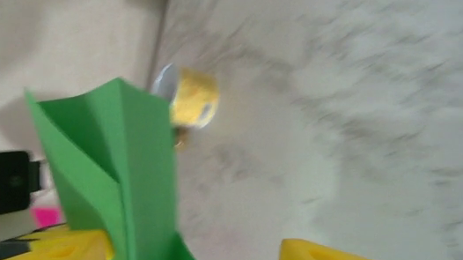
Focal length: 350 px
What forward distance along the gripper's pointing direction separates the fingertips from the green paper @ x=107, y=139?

0.093 m

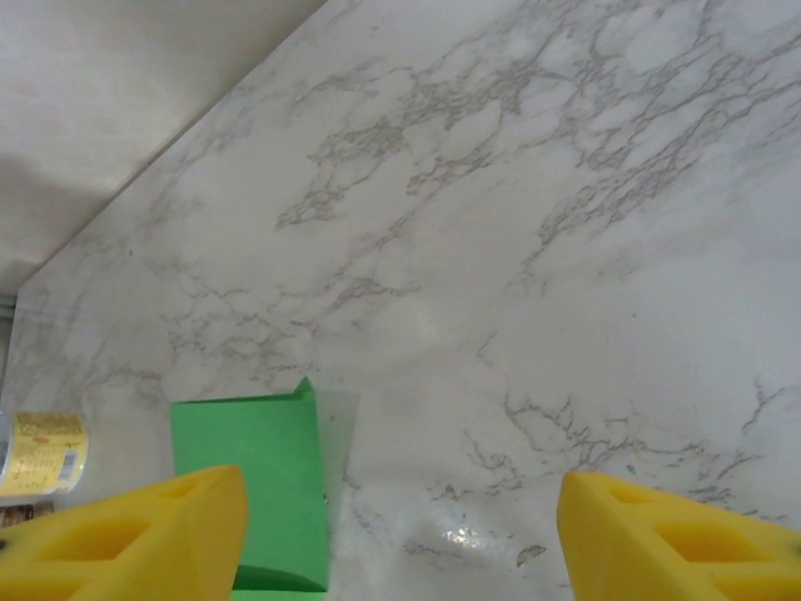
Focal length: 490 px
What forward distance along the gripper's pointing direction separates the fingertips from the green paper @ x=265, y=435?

0.150 m

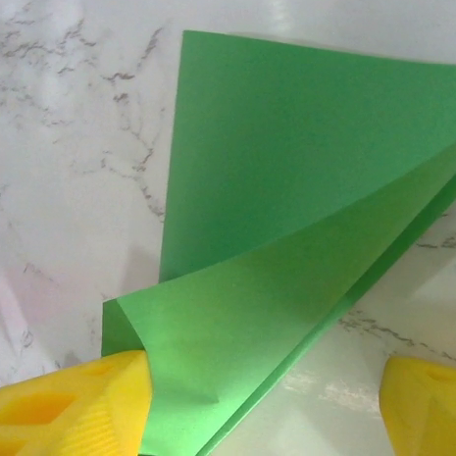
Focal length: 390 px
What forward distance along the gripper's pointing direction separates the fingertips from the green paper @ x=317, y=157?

0.018 m

